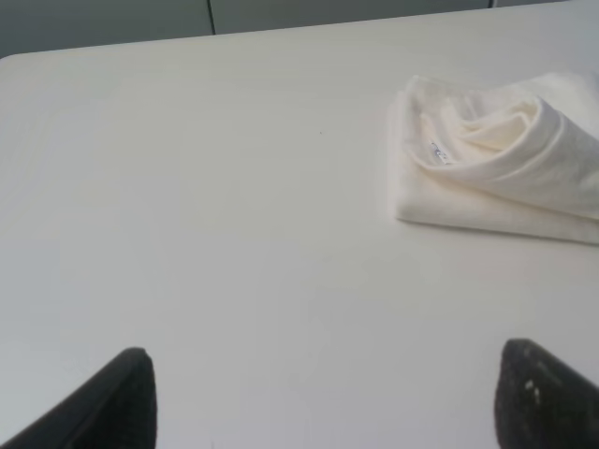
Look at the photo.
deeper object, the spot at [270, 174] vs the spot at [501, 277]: the spot at [270, 174]
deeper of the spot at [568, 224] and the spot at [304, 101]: the spot at [304, 101]
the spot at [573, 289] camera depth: 43 cm
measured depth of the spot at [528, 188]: 42 cm
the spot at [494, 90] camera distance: 53 cm
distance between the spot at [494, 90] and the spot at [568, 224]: 16 cm
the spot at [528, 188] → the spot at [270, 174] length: 22 cm
